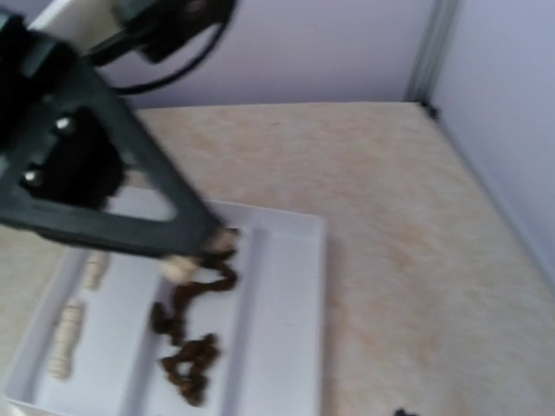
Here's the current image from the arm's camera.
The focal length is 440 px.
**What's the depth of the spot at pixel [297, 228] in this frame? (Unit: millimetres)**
515 millimetres from the camera.

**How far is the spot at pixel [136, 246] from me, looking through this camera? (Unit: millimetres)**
139 millimetres from the camera.

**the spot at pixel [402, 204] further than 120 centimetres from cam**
no

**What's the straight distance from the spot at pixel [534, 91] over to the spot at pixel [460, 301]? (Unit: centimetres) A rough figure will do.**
Around 32 centimetres, point to point.

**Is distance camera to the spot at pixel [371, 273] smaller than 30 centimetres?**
no

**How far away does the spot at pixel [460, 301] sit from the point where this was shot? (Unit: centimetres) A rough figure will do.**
I'd estimate 48 centimetres.

